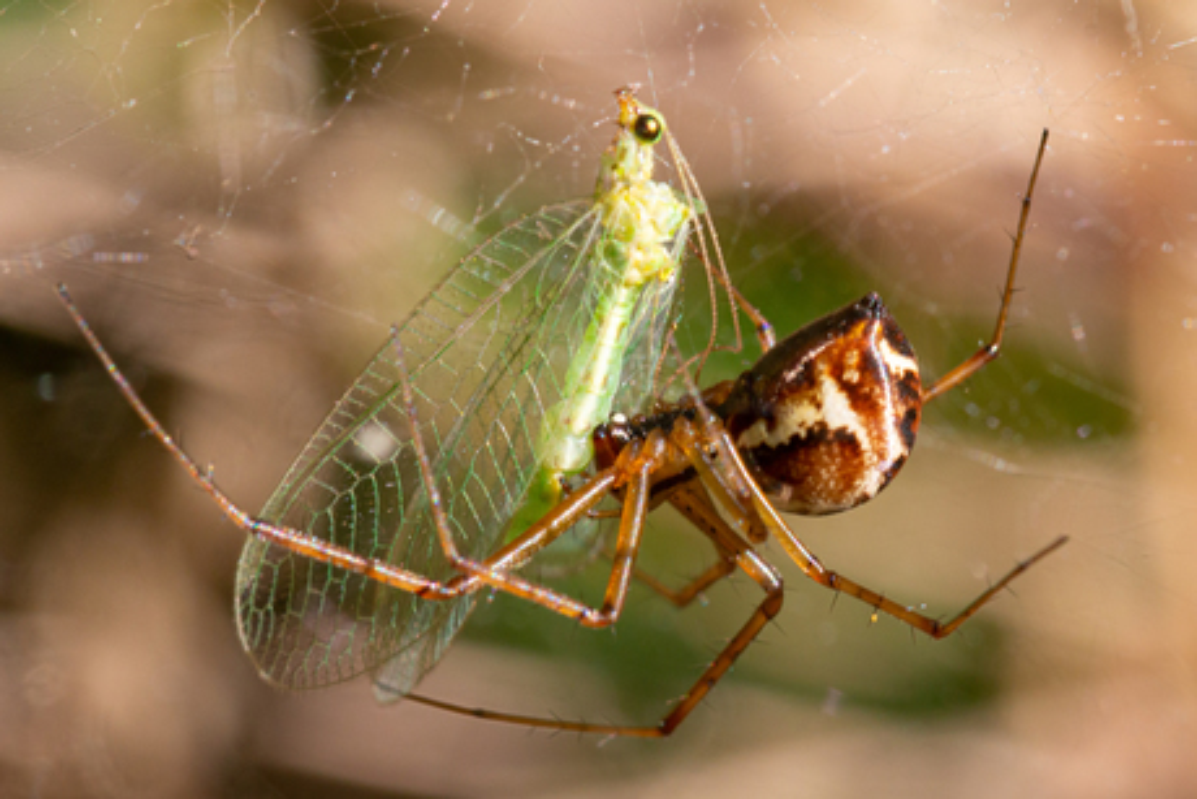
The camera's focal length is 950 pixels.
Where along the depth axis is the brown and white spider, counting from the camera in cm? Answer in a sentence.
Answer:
From the lens, the brown and white spider is about 1.8 centimeters away.
